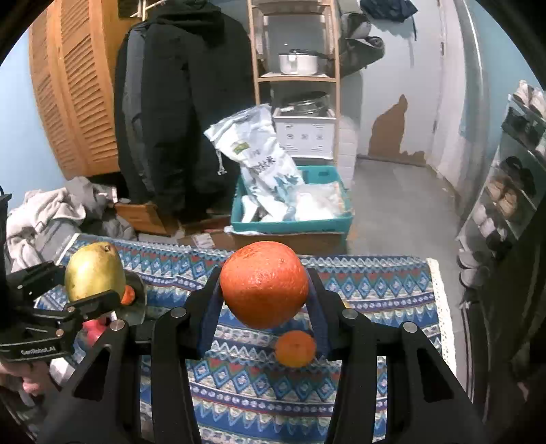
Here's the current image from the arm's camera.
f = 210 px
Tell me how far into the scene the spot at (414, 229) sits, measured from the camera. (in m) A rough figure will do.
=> 0.94 m
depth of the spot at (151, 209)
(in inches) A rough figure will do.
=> 36 in
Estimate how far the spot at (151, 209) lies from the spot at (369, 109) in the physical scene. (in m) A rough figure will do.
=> 1.55 m
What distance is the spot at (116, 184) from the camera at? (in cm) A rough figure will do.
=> 99 cm
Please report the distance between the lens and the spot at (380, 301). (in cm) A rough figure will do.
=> 36 cm
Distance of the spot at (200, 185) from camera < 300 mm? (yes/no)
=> no
